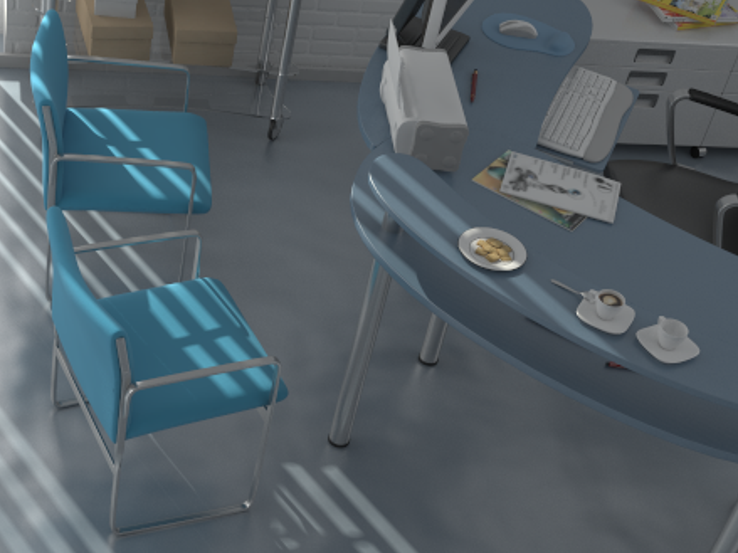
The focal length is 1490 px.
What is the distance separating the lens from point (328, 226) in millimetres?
5003

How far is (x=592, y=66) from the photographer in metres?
5.39

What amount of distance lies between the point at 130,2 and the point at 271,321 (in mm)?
1199

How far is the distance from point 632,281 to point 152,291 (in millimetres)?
1233

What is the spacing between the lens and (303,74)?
5675mm

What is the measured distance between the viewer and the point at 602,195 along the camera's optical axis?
13.2 feet

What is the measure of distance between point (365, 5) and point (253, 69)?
2.19 feet

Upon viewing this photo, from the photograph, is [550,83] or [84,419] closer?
[84,419]

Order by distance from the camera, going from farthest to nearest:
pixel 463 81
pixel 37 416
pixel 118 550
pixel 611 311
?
pixel 463 81 → pixel 37 416 → pixel 118 550 → pixel 611 311

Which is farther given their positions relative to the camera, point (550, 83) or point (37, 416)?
point (550, 83)

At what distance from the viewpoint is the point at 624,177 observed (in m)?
4.73

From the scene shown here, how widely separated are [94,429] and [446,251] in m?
1.01

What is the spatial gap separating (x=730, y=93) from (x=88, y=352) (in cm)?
295

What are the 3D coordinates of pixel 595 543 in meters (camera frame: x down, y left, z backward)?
(0.73, -0.62, -4.09)

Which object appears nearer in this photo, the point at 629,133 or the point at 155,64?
the point at 155,64

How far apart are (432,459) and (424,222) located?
940 mm

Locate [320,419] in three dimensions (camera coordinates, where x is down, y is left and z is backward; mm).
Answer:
(409, 140, -4267)

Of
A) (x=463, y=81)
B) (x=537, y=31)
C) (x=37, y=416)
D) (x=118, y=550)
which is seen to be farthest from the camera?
(x=537, y=31)

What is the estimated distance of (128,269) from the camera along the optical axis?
15.2 ft

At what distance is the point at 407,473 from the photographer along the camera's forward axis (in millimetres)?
4165

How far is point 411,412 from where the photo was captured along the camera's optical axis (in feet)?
14.3

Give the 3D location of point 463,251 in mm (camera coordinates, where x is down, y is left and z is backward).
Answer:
(-55, -212, -3462)

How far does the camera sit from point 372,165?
369 centimetres
